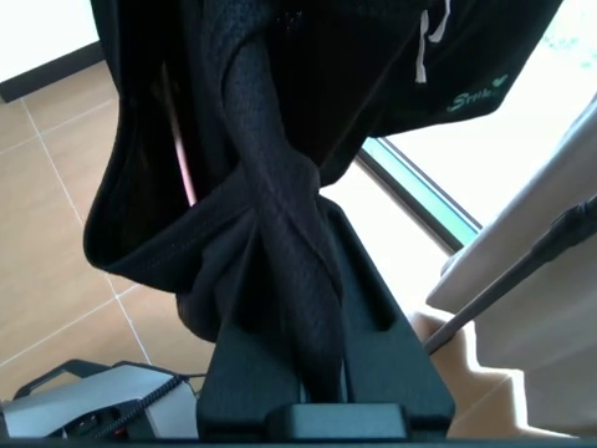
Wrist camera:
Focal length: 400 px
How far is pixel 392,157 from where the picture was taken?
roughly 1.40 m
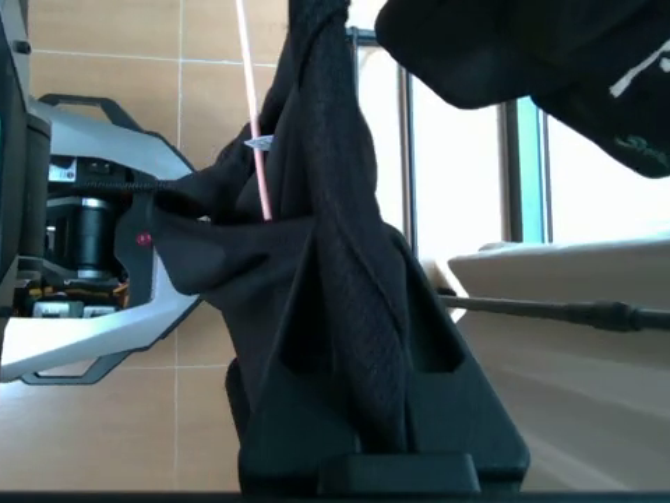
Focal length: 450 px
How far is pixel 110,53 from where the picture was taken?
roughly 1.18 m
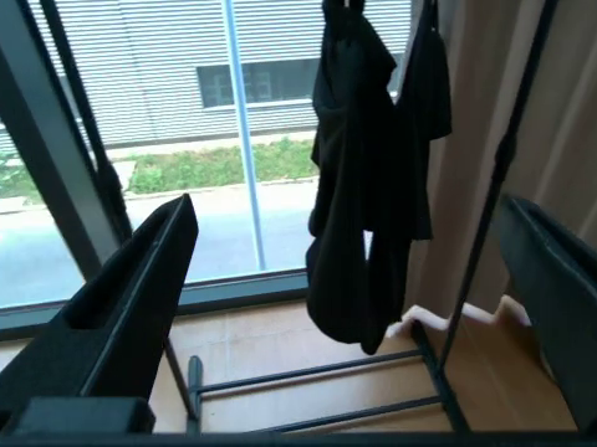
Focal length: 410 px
How far is pixel 230,369 from where the picture was taken?
roughly 1.37 m
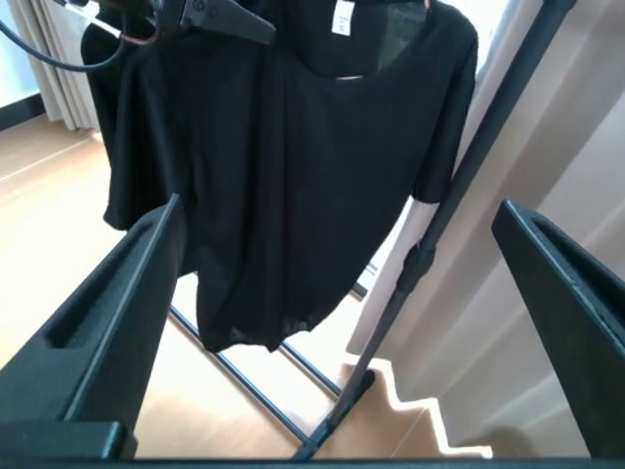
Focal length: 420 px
How far is pixel 41,235 from where the picture was taken?
roughly 1.44 m
